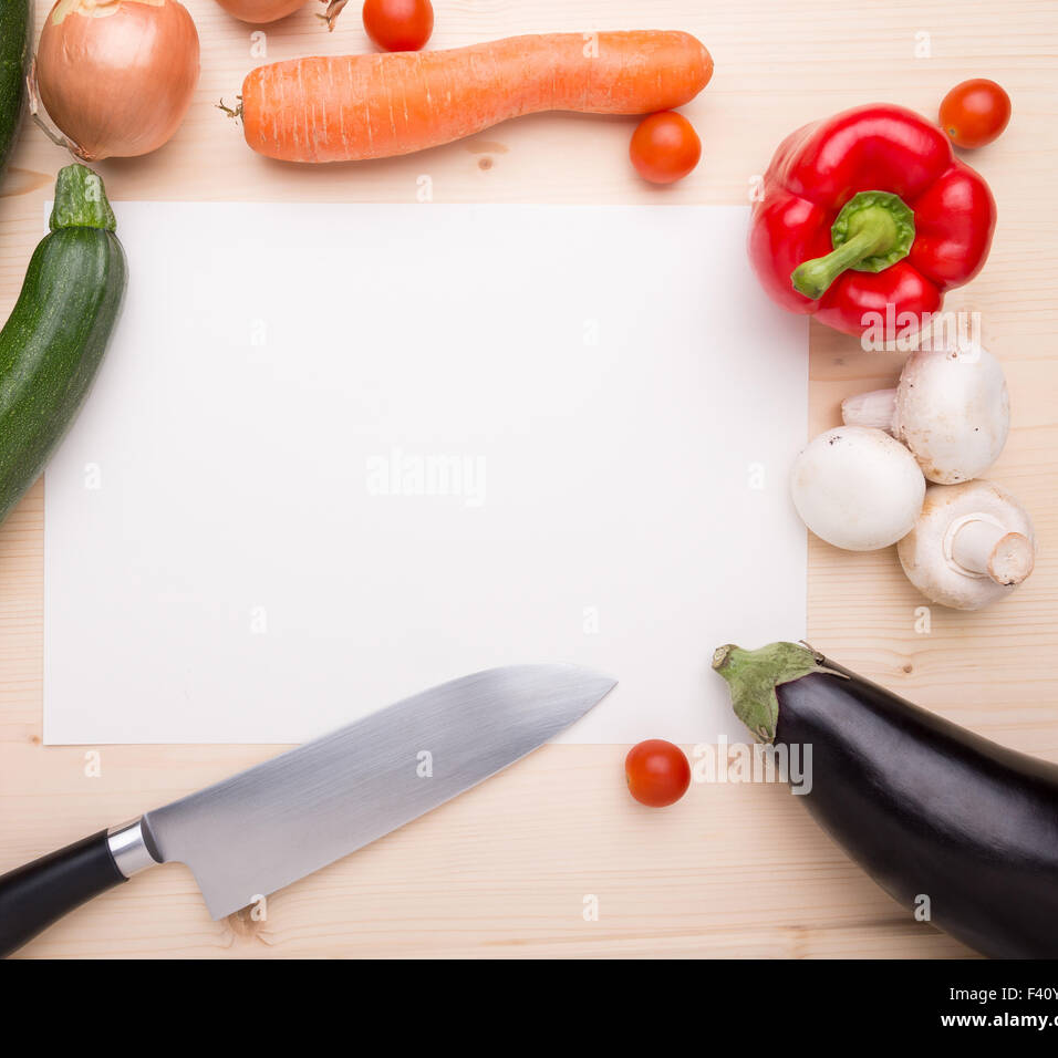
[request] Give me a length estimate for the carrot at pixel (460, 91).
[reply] I'd put the carrot at pixel (460, 91) at 17.8 centimeters.
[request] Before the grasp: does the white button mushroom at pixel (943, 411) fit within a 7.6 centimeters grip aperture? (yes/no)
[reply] yes
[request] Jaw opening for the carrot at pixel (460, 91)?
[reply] Probably around 3.3 centimeters.
